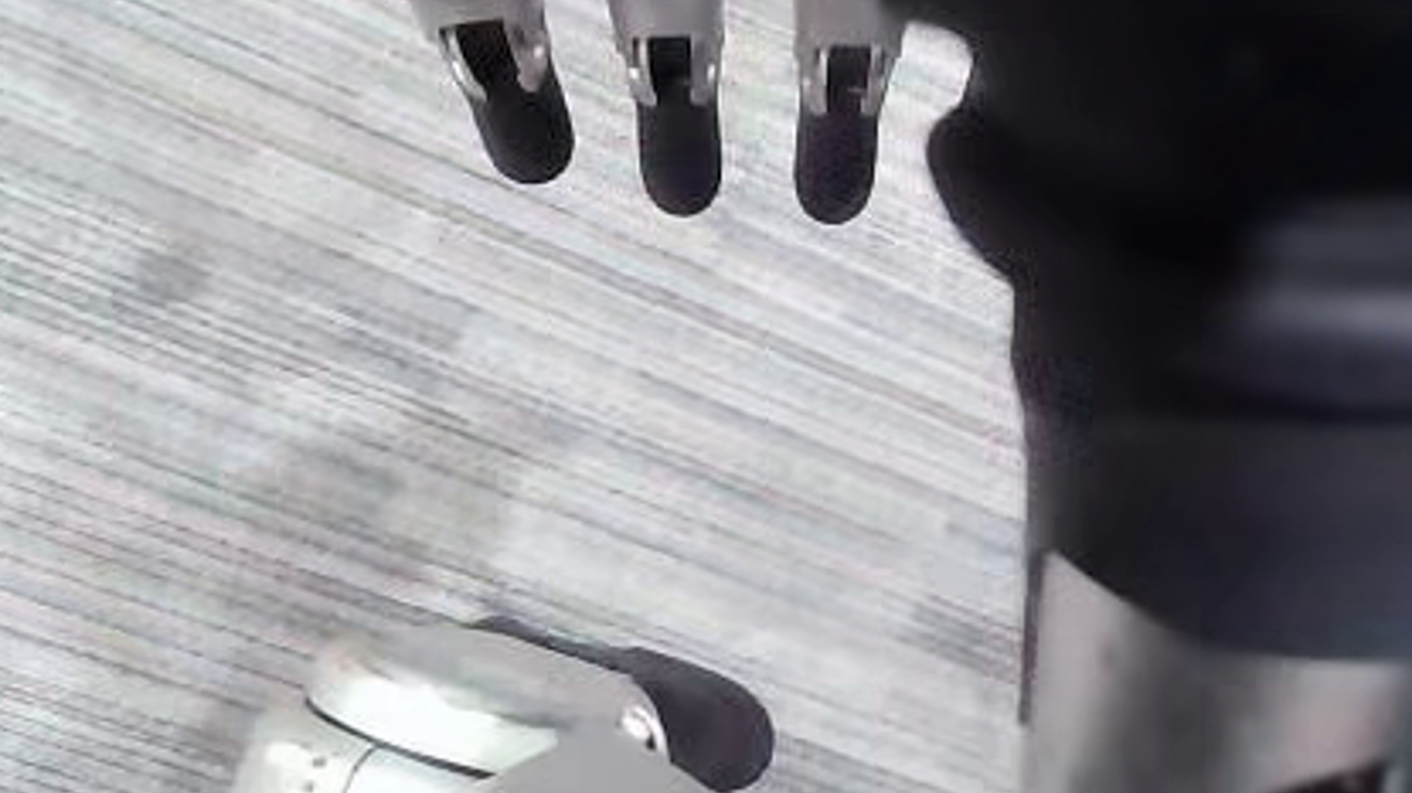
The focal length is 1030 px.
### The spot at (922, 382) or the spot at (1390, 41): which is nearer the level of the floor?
spot at (922, 382)

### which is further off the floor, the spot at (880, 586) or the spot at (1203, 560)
spot at (1203, 560)

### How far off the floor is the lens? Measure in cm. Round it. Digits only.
60

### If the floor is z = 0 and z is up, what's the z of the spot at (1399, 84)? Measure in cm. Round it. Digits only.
56

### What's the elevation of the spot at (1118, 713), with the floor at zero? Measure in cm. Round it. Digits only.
52

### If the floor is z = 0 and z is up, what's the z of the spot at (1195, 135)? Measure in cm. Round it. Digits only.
55

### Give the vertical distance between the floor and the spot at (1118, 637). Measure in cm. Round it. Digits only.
53

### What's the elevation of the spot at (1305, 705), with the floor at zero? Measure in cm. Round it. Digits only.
53

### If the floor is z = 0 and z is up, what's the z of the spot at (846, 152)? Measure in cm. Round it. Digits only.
44

